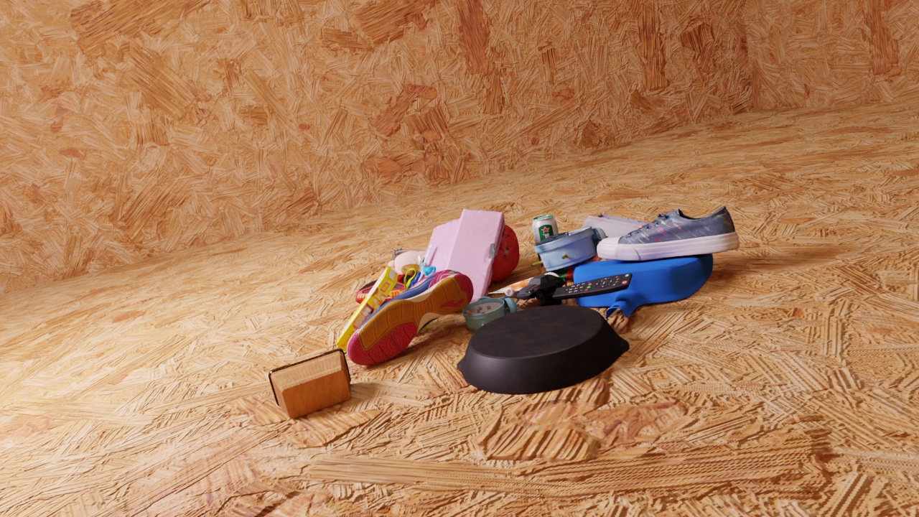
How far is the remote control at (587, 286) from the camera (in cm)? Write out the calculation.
Opposite edges: (552, 295), (630, 280)
True size across the line of sight ≈ 12.4 cm
Size in pixels = √((630 − 552)² + (295 − 280)²) = 79 px
Focal length ≈ 660 px
Depth = focal length × true size / size in pixels = 660 × 12.4 / 79 = 103.6 cm
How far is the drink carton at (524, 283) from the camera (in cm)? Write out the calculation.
Opposite edges: (492, 295), (553, 272)
True size across the line of sight ≈ 11.5 cm
Size in pixels = √((553 − 492)² + (295 − 272)²) = 65 px
Depth = focal length × true size / size in pixels = 660 × 11.5 / 65 = 116.8 cm
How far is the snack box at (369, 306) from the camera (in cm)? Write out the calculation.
Opposite edges: (394, 271), (340, 348)
True size across the line of sight ≈ 16.7 cm
Size in pixels = √((394 − 340)² + (348 − 271)²) = 94 px
Depth = focal length × true size / size in pixels = 660 × 16.7 / 94 = 117.3 cm
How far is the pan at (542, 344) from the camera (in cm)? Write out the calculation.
Opposite edges: (456, 367), (616, 332)
True size across the line of sight ≈ 24.8 cm
Size in pixels = √((616 − 456)² + (367 − 332)²) = 164 px
Depth = focal length × true size / size in pixels = 660 × 24.8 / 164 = 99.8 cm
